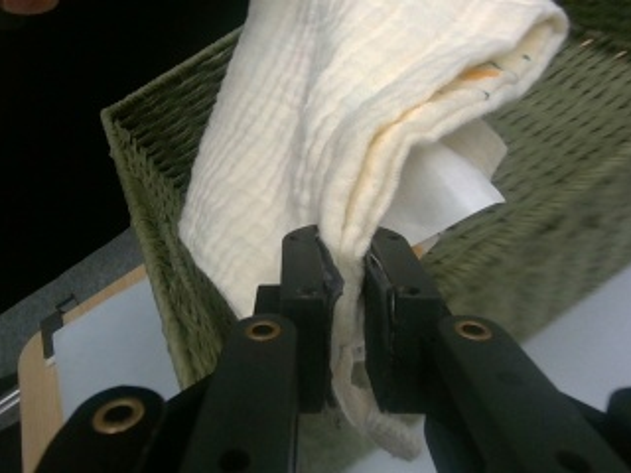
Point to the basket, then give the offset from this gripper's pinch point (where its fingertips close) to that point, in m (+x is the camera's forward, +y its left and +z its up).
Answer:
(618, 166), offset (0.038, -0.099, 0.031)

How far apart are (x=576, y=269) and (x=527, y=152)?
5.41 inches

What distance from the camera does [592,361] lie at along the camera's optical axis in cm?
22.2

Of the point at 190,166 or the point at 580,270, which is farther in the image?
the point at 190,166

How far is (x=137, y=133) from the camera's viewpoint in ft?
1.039

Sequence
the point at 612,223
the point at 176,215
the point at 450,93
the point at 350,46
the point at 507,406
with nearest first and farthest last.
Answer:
the point at 507,406 < the point at 450,93 < the point at 350,46 < the point at 612,223 < the point at 176,215

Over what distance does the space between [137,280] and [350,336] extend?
312 mm

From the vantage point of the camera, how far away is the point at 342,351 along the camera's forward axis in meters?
0.092

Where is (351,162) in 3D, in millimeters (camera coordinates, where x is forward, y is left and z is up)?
(107, -9, 18)

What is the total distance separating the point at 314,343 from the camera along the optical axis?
0.260 ft

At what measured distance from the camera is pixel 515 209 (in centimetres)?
28.5

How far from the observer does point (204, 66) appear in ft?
1.031

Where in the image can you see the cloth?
(350, 129)

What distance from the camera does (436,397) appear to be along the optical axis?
0.070 meters

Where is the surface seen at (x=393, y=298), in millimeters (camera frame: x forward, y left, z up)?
(76, -14, -11)

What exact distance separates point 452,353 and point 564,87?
0.352 m

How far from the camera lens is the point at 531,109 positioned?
335 millimetres

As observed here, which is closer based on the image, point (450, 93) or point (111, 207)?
point (450, 93)

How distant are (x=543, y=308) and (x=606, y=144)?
15.6 cm
